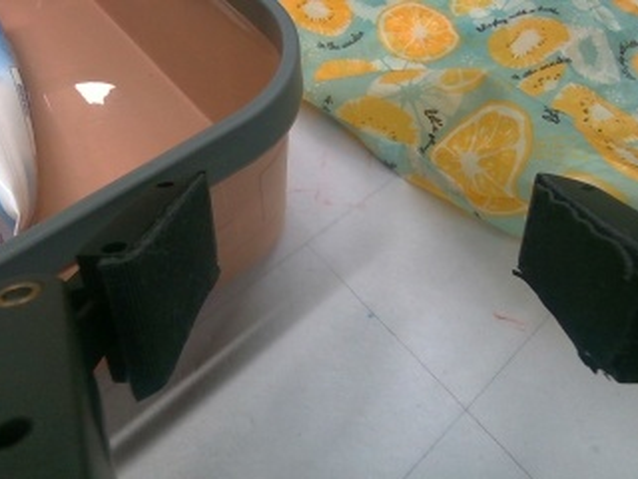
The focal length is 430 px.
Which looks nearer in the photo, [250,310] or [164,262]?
[164,262]

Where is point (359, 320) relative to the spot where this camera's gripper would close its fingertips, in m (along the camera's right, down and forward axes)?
(0.006, 0.037, 0.066)

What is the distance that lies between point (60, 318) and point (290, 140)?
166 mm

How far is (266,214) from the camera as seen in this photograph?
0.165 m

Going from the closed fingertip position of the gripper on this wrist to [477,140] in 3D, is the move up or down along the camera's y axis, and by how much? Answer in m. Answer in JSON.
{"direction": "up", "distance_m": 0.038}

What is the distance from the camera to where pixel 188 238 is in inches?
3.57

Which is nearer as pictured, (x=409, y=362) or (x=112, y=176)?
(x=409, y=362)

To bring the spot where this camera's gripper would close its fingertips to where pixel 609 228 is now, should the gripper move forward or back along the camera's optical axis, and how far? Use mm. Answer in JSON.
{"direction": "back", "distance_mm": 30}

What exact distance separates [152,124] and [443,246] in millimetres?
155

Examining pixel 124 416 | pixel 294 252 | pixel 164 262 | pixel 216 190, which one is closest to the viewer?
pixel 164 262

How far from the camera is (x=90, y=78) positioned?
0.236 m

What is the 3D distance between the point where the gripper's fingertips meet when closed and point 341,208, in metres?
0.092

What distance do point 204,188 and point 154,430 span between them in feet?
0.329

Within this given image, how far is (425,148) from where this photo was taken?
0.197m

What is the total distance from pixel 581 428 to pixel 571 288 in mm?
100

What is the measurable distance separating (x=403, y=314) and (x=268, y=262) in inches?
2.39

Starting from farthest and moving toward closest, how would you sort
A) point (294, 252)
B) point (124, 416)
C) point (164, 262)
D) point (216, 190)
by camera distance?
point (294, 252)
point (124, 416)
point (216, 190)
point (164, 262)

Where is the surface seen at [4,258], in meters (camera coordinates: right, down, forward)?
(-0.061, 0.004, 0.086)

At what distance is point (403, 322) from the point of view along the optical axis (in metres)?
0.173

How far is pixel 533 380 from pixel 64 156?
0.229 meters

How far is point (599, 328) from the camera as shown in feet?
0.262

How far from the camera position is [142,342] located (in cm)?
7.7

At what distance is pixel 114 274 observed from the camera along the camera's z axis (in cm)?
7.2

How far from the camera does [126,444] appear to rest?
0.150 m

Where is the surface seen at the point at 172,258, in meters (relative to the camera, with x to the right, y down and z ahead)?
(-0.028, 0.004, 0.084)

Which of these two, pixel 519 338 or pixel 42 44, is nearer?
pixel 519 338

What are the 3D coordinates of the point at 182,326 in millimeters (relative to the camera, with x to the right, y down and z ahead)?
(-28, 18, 89)
